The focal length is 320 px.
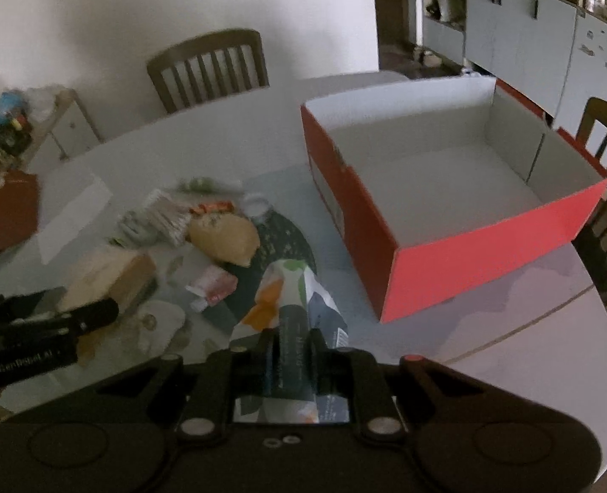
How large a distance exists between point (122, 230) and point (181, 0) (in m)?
1.022

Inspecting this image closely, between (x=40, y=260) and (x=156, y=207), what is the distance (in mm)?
266

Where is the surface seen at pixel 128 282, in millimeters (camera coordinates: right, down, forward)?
(-142, 28, 227)

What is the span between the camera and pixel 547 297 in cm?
25.1

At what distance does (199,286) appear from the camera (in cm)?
28.5

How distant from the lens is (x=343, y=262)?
1.027ft

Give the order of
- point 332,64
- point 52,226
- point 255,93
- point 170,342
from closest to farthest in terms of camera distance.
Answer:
1. point 170,342
2. point 52,226
3. point 255,93
4. point 332,64

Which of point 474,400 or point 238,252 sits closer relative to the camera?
point 474,400

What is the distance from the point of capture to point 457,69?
7.152 feet

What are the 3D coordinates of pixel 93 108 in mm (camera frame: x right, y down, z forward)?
(-879, -603, 1030)

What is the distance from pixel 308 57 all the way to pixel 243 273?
3.885ft

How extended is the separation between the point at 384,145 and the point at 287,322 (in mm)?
310

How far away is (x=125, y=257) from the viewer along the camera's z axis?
23.4 cm

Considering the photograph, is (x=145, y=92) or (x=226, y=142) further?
(x=145, y=92)

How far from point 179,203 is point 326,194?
17.8cm

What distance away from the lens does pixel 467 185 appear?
0.354 meters

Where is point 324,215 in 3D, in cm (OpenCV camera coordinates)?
(2.3, -3.4, 35.3)

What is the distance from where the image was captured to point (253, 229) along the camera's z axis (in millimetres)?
312

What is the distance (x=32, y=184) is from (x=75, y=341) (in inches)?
24.30

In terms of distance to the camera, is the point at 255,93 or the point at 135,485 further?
the point at 255,93

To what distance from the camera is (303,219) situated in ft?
1.160

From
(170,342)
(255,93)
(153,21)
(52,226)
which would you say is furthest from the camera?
(153,21)

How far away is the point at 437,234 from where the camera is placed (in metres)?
0.314
